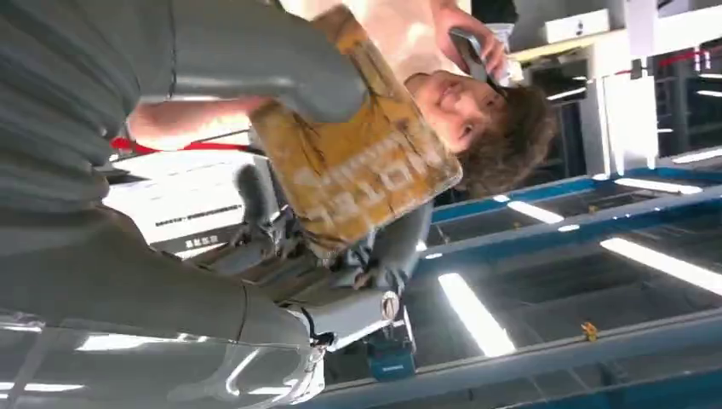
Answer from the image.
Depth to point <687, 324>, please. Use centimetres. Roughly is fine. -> Close to 191 centimetres.
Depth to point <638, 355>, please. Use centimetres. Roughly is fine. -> Close to 201 centimetres.
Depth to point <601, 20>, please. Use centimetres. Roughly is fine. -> Close to 248 centimetres.
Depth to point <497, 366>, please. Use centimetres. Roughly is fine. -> Close to 205 centimetres.
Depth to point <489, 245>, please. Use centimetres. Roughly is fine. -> Close to 320 centimetres.
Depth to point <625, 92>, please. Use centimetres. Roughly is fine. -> Close to 367 centimetres.
